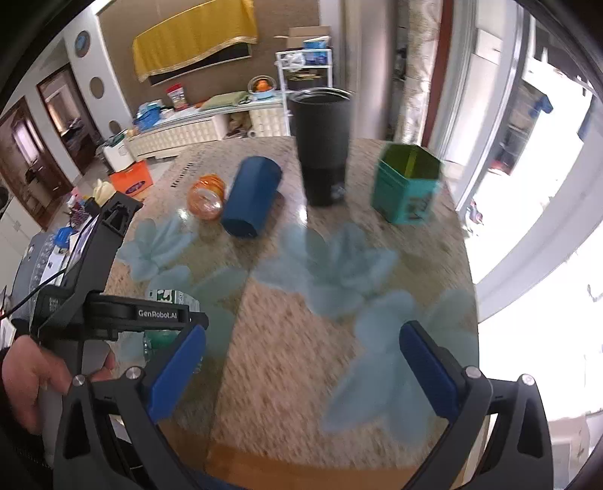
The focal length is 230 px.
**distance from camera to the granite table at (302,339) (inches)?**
The granite table at (302,339) sits about 10.1 inches away.

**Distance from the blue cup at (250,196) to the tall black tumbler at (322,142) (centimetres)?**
About 12.2 centimetres, straight-line.

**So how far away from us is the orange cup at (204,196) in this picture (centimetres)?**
About 33.0 centimetres from the camera.

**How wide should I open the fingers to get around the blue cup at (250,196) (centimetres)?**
Roughly 6.7 centimetres.

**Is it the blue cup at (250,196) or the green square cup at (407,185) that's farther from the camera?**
The blue cup sits farther back.

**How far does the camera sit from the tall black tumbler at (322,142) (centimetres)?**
That's 24.9 centimetres.

